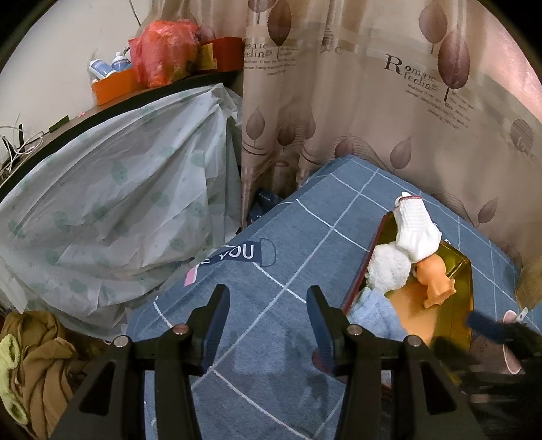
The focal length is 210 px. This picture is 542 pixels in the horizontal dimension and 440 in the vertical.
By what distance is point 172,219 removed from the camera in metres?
0.584

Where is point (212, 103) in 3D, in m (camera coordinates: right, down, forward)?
(-0.161, -0.384, 0.513)

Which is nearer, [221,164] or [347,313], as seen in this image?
[347,313]

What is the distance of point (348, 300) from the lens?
0.606 feet

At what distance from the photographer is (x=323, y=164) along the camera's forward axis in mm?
556

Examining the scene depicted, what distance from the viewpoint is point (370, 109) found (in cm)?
38.7

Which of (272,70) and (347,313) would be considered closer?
(347,313)

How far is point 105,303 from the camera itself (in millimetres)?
492

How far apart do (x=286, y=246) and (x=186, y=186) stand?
0.419 m

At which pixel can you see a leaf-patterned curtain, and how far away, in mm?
[373,102], 369 mm

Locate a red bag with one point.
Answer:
(166,51)

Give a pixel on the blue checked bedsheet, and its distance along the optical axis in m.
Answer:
(271, 271), 0.254 m

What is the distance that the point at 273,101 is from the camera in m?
0.463

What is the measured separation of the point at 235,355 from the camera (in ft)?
0.606

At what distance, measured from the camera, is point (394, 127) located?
0.374 meters

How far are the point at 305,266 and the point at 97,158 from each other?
0.522 meters

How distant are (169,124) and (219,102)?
17.3cm

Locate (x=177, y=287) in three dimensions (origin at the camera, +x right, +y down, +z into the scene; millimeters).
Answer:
(-109, 65, 230)

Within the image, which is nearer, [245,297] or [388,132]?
[245,297]

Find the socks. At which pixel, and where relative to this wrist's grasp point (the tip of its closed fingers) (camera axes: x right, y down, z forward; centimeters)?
(417, 230), offset (19.6, -3.8, 9.0)

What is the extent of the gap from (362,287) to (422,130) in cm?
39.6
